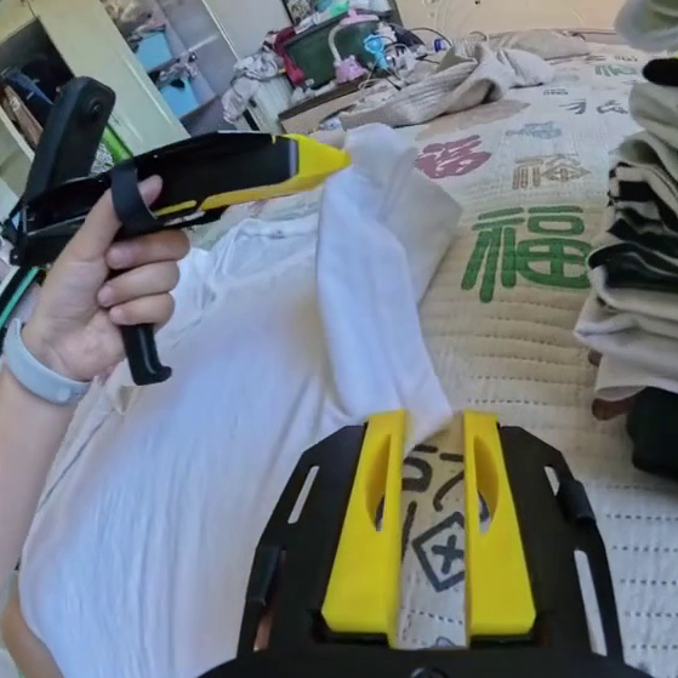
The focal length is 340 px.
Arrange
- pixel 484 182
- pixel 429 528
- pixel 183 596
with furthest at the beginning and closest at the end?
1. pixel 484 182
2. pixel 183 596
3. pixel 429 528

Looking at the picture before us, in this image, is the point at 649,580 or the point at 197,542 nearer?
the point at 649,580

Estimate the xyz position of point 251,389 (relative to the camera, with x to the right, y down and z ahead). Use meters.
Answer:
(-0.065, 0.035, 0.251)

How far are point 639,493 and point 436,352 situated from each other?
0.128m

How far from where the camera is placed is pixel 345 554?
0.064m

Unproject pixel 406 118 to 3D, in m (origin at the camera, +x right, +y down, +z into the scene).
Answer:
(0.088, -0.378, 0.524)

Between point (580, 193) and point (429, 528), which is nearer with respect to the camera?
point (429, 528)

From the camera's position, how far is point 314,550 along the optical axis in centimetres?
6.7

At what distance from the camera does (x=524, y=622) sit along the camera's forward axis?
0.131ft

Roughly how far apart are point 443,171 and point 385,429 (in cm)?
34.1

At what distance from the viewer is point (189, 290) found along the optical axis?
0.454 m

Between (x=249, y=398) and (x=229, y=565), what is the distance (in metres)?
0.115

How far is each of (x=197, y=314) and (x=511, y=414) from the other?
363 mm

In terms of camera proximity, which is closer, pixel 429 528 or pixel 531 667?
pixel 531 667

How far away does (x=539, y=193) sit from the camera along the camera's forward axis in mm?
241

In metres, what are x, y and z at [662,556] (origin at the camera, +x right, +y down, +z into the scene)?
(0.119, 0.077, 0.068)

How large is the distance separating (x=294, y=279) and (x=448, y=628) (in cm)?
29.5

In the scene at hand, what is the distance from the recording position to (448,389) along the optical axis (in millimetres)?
168

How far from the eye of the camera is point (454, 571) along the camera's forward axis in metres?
0.111

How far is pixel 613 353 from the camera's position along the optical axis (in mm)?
102

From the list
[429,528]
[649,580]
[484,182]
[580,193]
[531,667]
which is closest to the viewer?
[531,667]

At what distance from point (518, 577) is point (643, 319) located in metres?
0.103

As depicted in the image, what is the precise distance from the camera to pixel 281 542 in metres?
0.071
